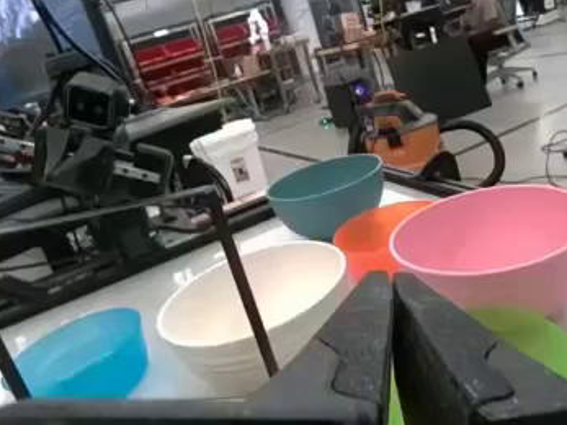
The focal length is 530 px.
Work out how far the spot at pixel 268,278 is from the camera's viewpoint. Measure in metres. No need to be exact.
0.49

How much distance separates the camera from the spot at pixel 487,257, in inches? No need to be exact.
17

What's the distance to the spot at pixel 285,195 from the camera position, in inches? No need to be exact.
28

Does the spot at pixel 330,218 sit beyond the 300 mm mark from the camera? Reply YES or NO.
YES

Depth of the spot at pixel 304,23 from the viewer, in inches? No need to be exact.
206

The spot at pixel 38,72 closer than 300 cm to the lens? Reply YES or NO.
YES

